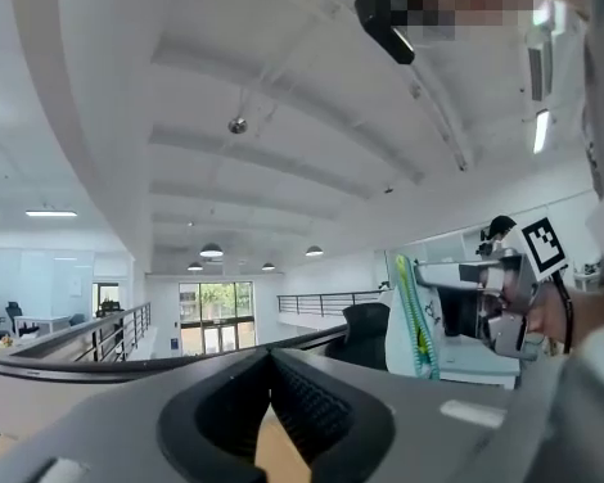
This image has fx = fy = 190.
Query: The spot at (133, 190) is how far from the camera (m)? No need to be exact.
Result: About 2.30 metres.
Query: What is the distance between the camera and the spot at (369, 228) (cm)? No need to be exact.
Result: Maybe 593 centimetres.
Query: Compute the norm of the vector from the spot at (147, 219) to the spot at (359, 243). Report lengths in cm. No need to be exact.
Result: They're about 612 centimetres apart.
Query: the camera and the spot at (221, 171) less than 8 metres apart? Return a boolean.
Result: true
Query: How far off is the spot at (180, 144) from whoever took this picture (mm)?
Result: It's roughly 2628 millimetres from the lens.
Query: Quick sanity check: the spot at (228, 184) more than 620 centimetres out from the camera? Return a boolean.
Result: false
